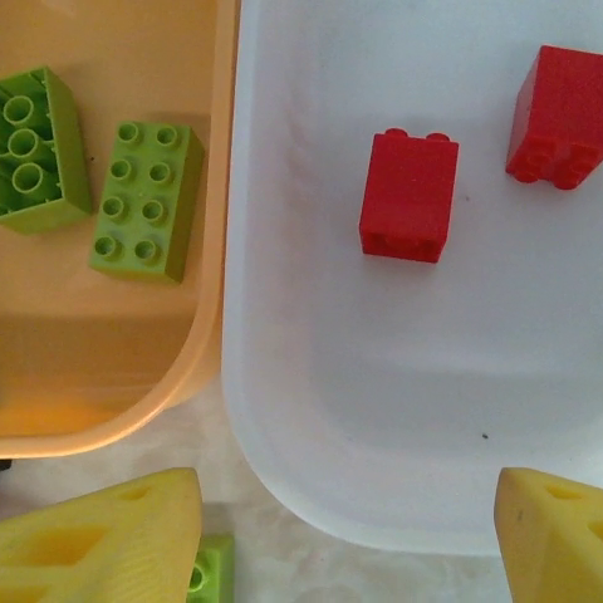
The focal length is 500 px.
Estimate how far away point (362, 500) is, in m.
0.14
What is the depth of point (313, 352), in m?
0.20
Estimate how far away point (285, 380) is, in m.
0.18
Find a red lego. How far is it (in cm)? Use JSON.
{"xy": [567, 103], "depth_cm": 18.1}
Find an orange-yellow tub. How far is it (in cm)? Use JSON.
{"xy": [64, 354], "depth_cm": 20.8}
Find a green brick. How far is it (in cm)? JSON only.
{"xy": [32, 131], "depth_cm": 20.2}
